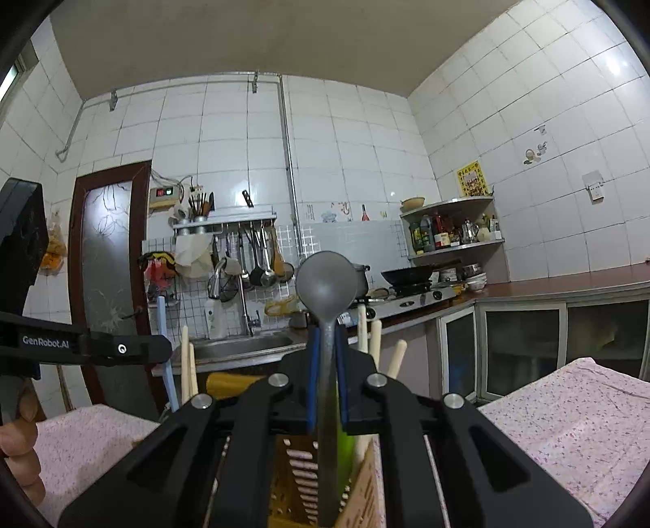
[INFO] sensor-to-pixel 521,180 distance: 49.4 inches
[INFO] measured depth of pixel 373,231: 67.1 inches
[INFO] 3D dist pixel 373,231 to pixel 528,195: 45.9 inches
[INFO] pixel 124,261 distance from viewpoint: 44.0 inches
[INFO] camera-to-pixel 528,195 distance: 48.2 inches
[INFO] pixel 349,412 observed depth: 2.7 inches
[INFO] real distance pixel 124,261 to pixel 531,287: 91.5 inches
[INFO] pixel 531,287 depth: 40.9 inches
